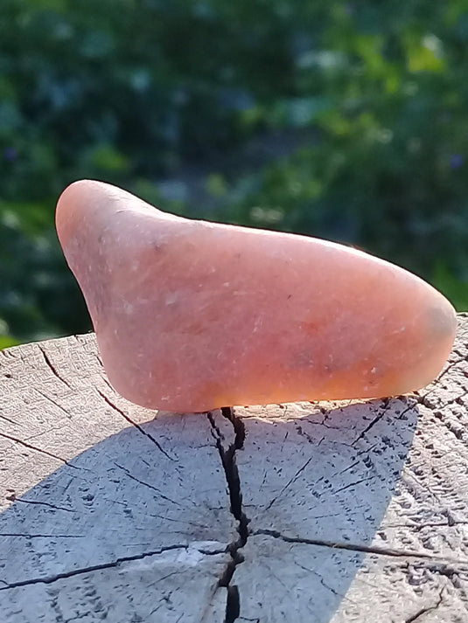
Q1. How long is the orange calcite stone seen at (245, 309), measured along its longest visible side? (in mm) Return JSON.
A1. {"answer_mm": 50}

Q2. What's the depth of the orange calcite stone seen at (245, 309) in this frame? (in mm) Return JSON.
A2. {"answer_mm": 180}

